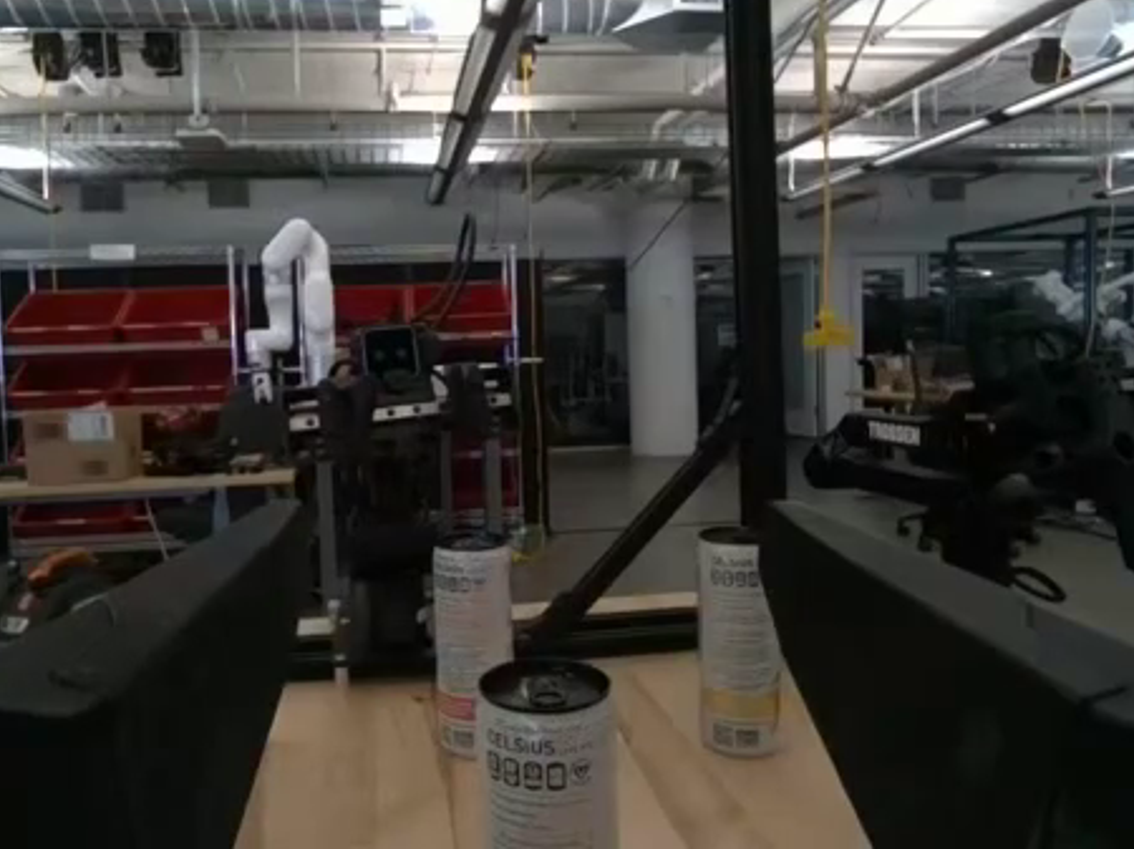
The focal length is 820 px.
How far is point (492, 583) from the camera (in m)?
0.585
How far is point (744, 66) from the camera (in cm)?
77.3
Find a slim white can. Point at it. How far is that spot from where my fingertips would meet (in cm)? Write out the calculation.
Where the fingertips would meet: at (552, 546), depth ≈ 11.0 cm
Slim white can: at (742, 663), depth ≈ 57.5 cm
Forward = object depth − fingertip depth = 57.5 − 11.0 = 46.5 cm
Right of the fingertips ≈ 17.8 cm
Down from the fingertips ≈ 16.5 cm
Distance = √(forward² + right² + down²) = √(46.5² + 17.8² + 16.5²) = 52.5 cm
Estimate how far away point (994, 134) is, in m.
4.895
